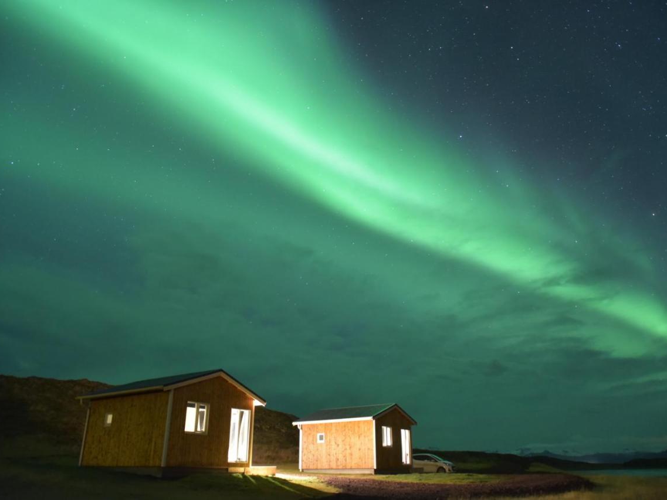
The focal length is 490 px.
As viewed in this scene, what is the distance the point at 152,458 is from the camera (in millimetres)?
20537

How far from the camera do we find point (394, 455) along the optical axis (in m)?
32.9

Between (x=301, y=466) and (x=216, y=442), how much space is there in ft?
45.0

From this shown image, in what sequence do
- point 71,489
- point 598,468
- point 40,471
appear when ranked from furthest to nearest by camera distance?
point 598,468 > point 40,471 > point 71,489

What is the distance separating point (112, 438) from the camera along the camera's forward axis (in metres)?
23.2

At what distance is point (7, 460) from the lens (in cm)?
2903

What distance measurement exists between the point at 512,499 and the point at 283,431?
184 ft

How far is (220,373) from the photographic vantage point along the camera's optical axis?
78.3 feet

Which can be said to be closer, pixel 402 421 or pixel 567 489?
pixel 567 489

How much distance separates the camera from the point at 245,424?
2535cm

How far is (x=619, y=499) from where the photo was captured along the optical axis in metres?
17.5

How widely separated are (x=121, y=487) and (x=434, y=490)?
11.5 meters

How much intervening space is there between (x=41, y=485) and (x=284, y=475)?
14441mm

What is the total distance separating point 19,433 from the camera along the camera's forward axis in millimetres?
42234

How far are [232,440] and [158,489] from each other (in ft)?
29.6

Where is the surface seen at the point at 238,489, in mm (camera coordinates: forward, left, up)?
(18238, 3490, -8820)

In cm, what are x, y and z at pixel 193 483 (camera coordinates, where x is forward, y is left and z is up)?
(1856, 523, -874)

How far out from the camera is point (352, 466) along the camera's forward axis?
3167cm

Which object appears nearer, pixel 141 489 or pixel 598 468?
pixel 141 489

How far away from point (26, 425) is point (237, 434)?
99.2 ft

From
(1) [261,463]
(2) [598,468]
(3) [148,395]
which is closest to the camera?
(3) [148,395]

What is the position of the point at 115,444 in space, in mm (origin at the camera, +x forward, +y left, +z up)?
(22939, 10045, -8994)
